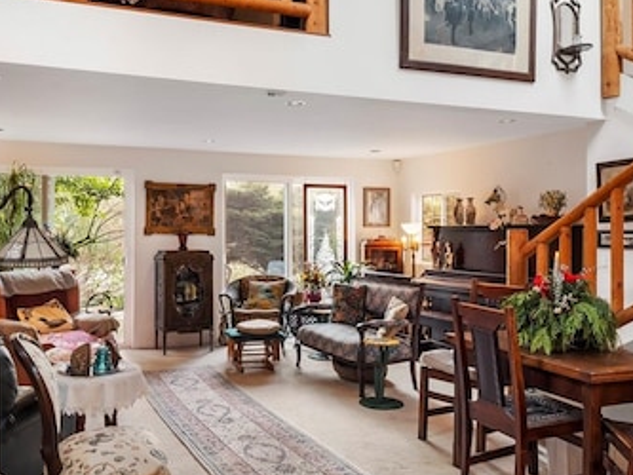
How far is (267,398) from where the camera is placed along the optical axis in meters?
5.52

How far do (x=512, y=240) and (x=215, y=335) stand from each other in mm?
4371

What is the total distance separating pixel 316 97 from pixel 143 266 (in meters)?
4.13

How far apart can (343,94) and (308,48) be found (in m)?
0.36

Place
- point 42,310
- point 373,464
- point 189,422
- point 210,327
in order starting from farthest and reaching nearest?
point 210,327
point 42,310
point 189,422
point 373,464

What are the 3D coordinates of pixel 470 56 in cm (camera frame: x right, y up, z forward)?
(100, 120, 441)

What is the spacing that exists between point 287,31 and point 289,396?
3100 millimetres

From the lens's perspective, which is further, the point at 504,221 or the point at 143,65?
the point at 504,221

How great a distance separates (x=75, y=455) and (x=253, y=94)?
2224mm

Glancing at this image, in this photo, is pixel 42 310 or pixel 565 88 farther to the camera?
pixel 42 310

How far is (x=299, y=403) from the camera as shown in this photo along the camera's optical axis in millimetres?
5369

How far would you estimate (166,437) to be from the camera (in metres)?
4.52

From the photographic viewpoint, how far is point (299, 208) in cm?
858

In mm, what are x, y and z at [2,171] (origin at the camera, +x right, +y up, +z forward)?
(-3362, 700, 6820)

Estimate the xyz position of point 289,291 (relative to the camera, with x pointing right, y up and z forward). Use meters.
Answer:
(-0.32, -0.60, 7.57)

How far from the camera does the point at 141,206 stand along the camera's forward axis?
7.52 m

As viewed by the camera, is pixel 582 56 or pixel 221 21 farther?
pixel 582 56

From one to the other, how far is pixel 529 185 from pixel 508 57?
1975 mm

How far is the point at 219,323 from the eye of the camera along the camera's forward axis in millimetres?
7799

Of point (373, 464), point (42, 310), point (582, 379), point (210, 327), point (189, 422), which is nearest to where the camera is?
point (582, 379)

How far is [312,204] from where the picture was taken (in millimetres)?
8651

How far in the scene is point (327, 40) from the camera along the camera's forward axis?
3.87 meters

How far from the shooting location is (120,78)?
3421 mm
